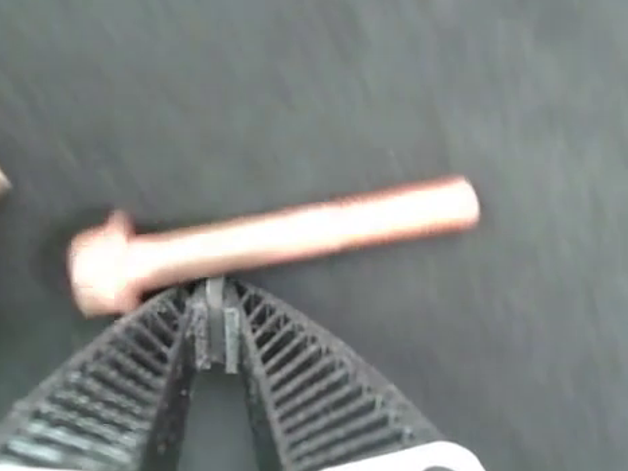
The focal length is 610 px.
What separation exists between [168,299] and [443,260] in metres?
0.062

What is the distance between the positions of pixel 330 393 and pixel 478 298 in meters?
0.060

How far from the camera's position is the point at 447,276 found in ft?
0.468

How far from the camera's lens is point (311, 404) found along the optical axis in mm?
94

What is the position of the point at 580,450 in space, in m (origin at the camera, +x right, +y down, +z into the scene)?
(0.063, 0.051, 0.152)

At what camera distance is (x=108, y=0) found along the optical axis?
125 mm

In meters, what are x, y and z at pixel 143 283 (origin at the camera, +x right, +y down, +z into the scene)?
(-0.037, 0.010, 0.130)

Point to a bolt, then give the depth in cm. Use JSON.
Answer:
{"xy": [288, 234], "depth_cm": 13.2}

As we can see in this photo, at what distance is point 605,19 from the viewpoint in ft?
0.453

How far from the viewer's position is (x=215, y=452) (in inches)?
5.67

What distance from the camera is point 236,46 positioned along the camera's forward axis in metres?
0.129

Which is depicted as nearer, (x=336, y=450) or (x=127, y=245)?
(x=336, y=450)

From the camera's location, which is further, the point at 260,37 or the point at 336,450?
the point at 260,37

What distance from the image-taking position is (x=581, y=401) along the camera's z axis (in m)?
0.150

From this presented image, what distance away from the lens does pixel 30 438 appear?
3.26 inches

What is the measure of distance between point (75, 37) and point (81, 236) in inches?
1.68

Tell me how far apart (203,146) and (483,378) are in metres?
0.083
